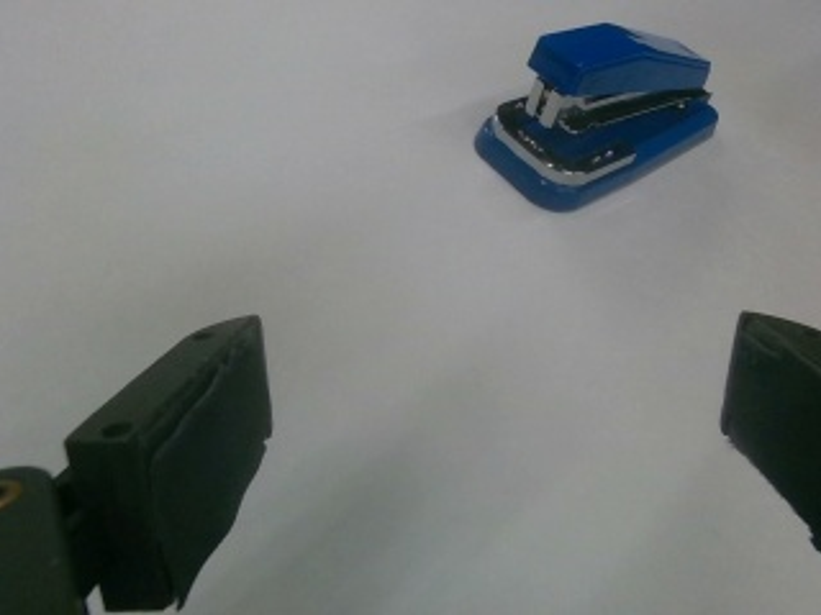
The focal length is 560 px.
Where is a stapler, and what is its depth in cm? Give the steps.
Pixel: (611, 114)
Edges: (490, 162), (689, 52)
Span in the image = sqrt((689 - 490)^2 + (162 - 52)^2) = 227 px
Real span: about 10.3 cm
Depth = focal length * real span / span in the image = 560 * 10.3 / 227 = 25.4 cm
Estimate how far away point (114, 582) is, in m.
0.066
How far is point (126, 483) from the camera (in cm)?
6.2
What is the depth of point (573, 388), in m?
0.180
